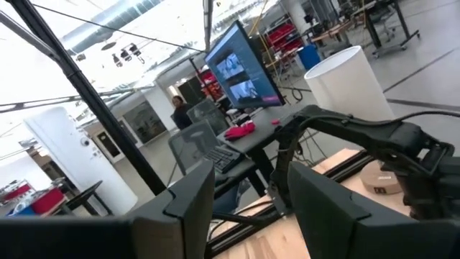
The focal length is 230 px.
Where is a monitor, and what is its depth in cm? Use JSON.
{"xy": [237, 67], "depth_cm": 123.3}
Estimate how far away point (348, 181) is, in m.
0.811
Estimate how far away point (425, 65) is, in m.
3.265
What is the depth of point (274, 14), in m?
5.541
